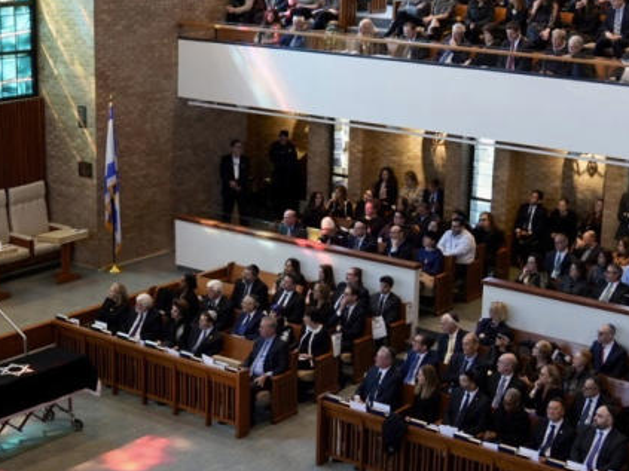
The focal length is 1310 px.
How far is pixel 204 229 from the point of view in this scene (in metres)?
16.6

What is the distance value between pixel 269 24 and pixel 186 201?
8.93 ft

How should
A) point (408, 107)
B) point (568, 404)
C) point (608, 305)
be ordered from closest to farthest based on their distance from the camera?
point (568, 404), point (608, 305), point (408, 107)

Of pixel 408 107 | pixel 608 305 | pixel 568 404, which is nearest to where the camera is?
pixel 568 404

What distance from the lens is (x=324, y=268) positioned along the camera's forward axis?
14.6 metres

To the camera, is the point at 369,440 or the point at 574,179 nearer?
the point at 369,440

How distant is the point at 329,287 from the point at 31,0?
5.94 metres

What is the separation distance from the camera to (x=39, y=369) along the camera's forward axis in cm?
1176

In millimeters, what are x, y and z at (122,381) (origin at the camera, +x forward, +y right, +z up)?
(13066, -1932, -1467)

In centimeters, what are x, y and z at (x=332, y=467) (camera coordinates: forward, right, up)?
(1154, 16, -206)

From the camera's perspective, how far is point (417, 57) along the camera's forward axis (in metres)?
15.7

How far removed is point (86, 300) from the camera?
1567 cm

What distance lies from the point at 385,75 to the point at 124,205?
3974 mm

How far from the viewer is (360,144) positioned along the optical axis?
727 inches

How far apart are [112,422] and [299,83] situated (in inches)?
236

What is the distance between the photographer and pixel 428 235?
1575cm

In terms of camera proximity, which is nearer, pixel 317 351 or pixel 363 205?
pixel 317 351

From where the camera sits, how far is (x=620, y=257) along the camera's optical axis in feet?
45.9

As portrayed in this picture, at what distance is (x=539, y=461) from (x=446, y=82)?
6.26 m

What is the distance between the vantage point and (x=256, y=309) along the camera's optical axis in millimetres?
13652

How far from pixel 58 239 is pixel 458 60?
541 centimetres

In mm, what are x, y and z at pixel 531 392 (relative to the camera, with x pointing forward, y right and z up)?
(11371, 1875, -1366)
